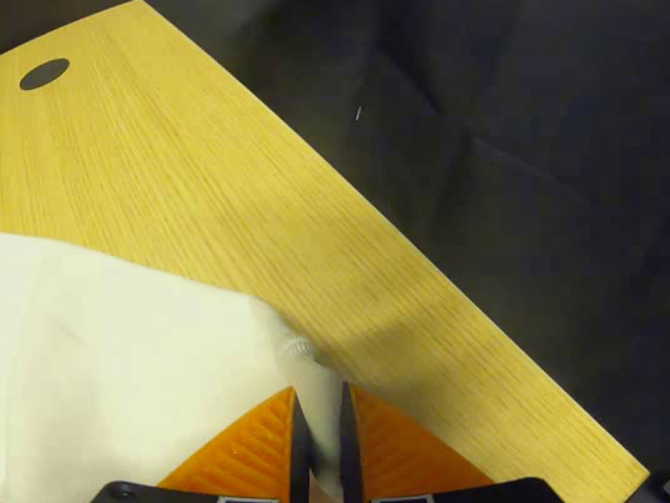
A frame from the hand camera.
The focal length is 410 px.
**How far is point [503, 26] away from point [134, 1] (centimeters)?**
Just about 44.0 centimeters.

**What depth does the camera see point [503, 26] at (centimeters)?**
Estimated at 35.2 centimeters.

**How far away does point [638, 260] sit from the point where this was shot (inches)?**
The depth is 15.5 inches.

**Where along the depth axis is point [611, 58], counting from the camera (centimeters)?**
That's 29.2 centimeters.

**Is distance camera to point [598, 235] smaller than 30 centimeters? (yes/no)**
no

